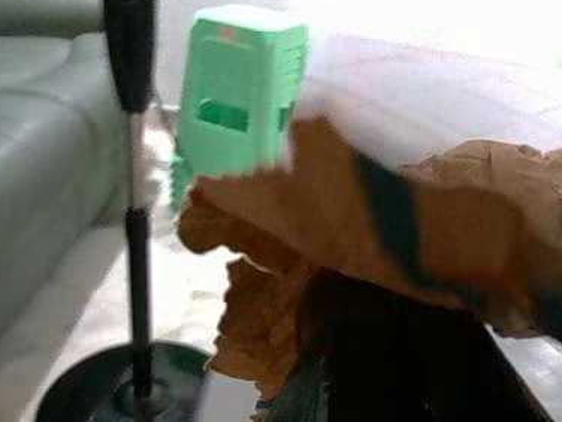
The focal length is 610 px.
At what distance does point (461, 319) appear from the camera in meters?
0.069

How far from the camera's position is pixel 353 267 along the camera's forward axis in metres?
0.073

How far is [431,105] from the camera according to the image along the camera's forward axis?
599 mm

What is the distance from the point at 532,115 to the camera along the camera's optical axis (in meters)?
0.612

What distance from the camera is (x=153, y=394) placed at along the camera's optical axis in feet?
3.661

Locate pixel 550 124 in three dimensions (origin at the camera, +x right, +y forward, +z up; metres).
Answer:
(0.272, 0.593, 0.087)

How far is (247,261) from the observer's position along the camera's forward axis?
0.101m

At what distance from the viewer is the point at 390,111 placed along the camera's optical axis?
567 mm

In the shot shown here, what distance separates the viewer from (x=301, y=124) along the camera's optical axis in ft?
0.234

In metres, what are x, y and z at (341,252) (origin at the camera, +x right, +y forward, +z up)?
(0.007, 0.073, -0.005)

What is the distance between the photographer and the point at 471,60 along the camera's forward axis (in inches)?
30.75

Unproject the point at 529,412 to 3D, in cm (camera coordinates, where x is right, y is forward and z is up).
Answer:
(2.6, 6.1, -2.1)
